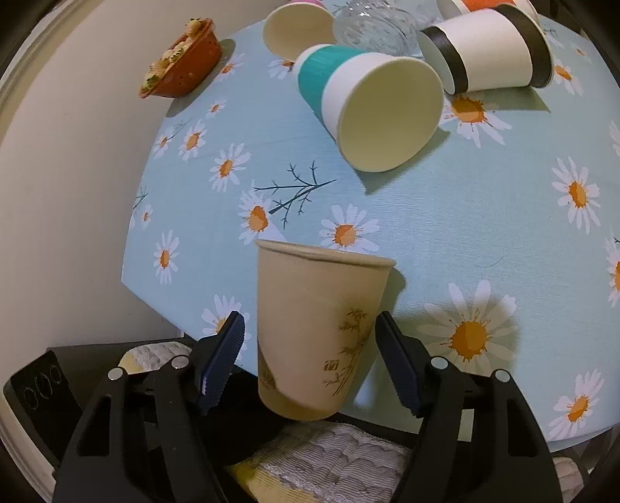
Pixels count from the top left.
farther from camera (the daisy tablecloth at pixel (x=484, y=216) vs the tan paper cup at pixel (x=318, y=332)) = The daisy tablecloth.
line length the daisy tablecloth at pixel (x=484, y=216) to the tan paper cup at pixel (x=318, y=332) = 117 millimeters.
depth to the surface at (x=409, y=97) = 93 millimeters.
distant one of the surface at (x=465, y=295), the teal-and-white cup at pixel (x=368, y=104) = The surface at (x=465, y=295).
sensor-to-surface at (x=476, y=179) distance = 115 millimeters.
